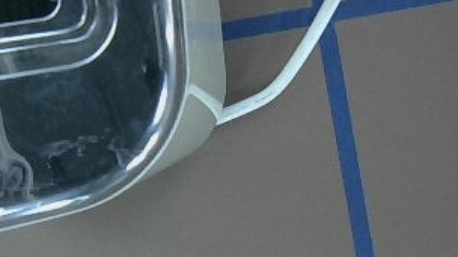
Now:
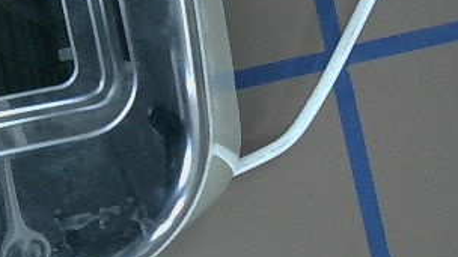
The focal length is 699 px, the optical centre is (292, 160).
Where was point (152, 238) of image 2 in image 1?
[128, 167]
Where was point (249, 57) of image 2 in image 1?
[237, 10]
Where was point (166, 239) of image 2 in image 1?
[141, 170]
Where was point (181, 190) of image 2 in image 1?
[156, 124]
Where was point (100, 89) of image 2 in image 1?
[81, 23]
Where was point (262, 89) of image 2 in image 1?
[250, 41]
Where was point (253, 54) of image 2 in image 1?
[242, 7]
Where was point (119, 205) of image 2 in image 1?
[97, 134]
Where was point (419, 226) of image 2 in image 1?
[396, 182]
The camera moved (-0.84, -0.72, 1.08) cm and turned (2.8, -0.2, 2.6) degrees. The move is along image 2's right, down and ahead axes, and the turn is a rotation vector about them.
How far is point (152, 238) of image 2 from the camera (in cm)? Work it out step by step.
In image 1: (128, 167)
Lens distortion: small
Corrected for the turn = (128, 167) rotated by (-2.8, 0.2, -2.6) degrees = (132, 209)
Parallax in y = 209 − 238 = -29 px
Pixels from centre = 209 − 160 = 49 px
Depth = (focal length × move down − pixels from centre × move ahead) ÷ parallax = (699 × (-0.72) − 49 × 1.08) ÷ (-29) = (-503.28 − 52.92) ÷ (-29) = -556.2 ÷ (-29) = 19.2 cm
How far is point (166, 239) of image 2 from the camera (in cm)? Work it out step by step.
In image 1: (141, 170)
Lens distortion: small
Corrected for the turn = (141, 170) rotated by (-2.8, 0.2, -2.6) degrees = (145, 211)
Parallax in y = 211 − 239 = -28 px
Pixels from centre = 211 − 160 = 51 px
Depth = (focal length × move down − pixels from centre × move ahead) ÷ parallax = (699 × (-0.72) − 51 × 1.08) ÷ (-28) = (-503.28 − 55.08) ÷ (-28) = -558.36 ÷ (-28) = 19.9 cm
